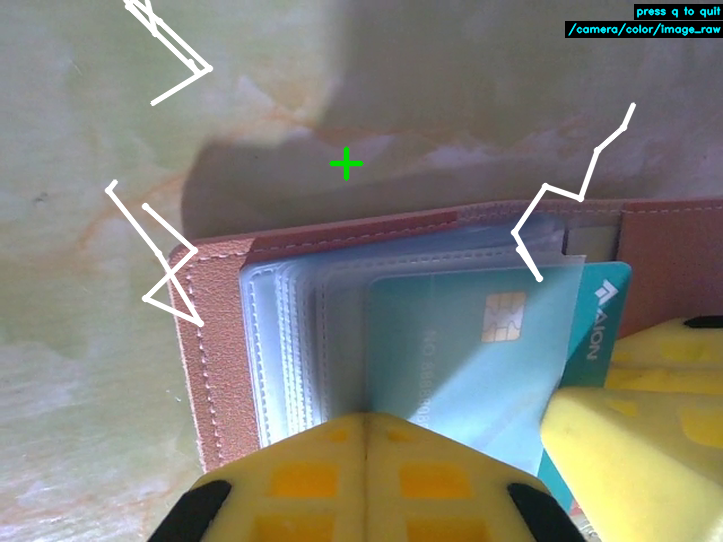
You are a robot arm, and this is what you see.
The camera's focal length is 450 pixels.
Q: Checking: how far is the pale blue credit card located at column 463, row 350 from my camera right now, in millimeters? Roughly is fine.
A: Approximately 90 millimetres
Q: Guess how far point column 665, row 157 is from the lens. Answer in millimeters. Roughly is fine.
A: Approximately 118 millimetres
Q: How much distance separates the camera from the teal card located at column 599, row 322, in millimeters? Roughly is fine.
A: Approximately 93 millimetres
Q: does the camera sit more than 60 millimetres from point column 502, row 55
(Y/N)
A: Y
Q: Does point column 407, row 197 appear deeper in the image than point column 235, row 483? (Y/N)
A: Y
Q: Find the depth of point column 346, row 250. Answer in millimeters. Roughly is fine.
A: Approximately 85 millimetres
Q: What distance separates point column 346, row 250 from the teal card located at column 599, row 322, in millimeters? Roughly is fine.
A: Approximately 55 millimetres
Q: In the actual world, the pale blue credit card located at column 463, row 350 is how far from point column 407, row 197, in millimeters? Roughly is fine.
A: Approximately 34 millimetres
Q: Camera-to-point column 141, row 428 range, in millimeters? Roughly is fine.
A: Approximately 90 millimetres
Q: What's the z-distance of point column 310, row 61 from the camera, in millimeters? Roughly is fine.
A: Approximately 77 millimetres
